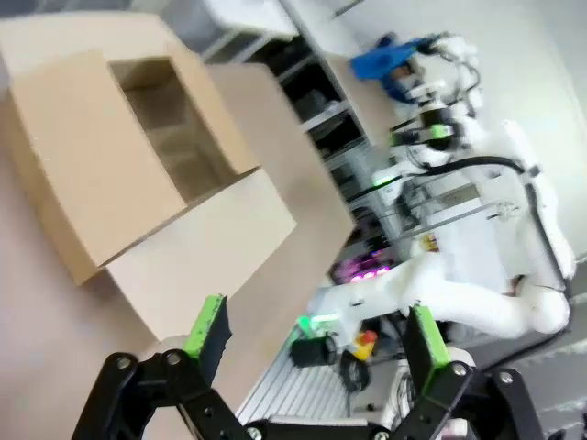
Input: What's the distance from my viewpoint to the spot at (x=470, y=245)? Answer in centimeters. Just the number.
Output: 178.8
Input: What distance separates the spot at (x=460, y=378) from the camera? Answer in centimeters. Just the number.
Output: 8.2
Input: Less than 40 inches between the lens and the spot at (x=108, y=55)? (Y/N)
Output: Y
